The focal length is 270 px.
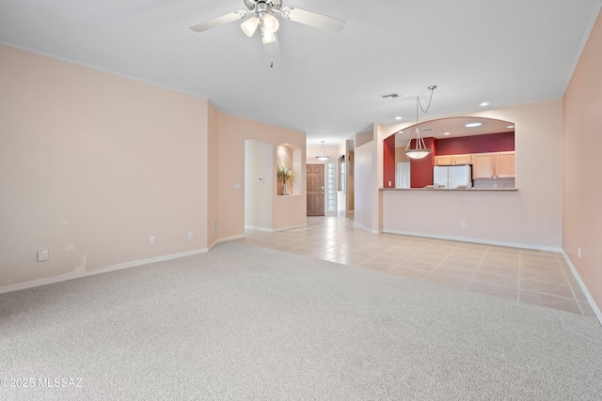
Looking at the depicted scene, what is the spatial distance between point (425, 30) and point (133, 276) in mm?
4358

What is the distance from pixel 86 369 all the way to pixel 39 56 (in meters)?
3.50

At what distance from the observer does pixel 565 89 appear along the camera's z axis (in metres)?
4.22

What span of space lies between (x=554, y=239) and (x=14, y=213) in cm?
775

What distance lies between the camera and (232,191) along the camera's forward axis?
235 inches

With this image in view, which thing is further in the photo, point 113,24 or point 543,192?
point 543,192

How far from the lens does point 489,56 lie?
3.23 meters

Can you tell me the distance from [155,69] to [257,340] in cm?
356

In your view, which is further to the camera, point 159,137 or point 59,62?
point 159,137

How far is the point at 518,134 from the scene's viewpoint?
5000 millimetres

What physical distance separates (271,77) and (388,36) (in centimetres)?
170

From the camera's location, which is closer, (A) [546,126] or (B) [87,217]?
(B) [87,217]

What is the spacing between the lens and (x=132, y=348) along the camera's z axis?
188 centimetres

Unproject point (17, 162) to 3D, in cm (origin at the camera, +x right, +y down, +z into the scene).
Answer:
(-312, -41, 300)

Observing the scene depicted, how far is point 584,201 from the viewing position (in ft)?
9.67

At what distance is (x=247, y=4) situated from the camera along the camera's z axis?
87.1 inches

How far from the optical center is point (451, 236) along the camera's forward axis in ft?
19.2

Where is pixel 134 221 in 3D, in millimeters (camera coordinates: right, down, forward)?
(-2393, 297, 3912)

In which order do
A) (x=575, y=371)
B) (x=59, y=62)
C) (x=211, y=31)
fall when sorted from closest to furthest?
(x=575, y=371) → (x=211, y=31) → (x=59, y=62)

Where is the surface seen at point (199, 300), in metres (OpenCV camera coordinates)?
(-1.00, 0.99, 2.69)

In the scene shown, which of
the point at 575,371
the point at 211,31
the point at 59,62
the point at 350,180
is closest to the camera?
the point at 575,371

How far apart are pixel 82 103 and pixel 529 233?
23.9ft

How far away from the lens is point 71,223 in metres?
3.38
